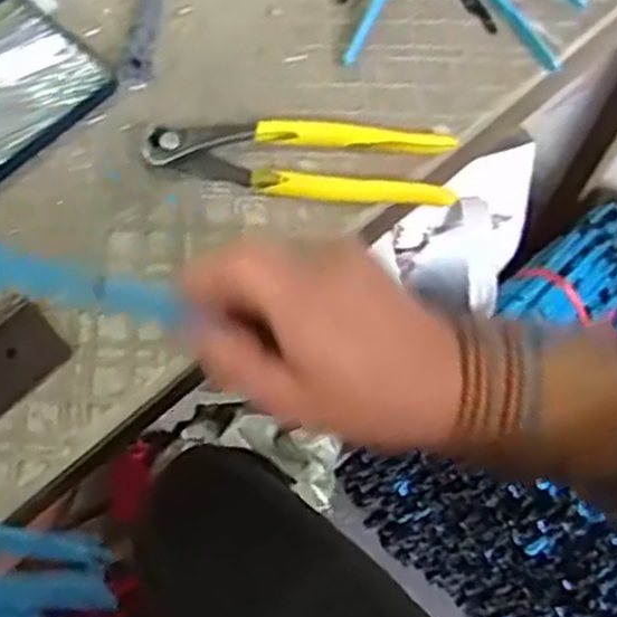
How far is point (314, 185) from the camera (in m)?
0.457
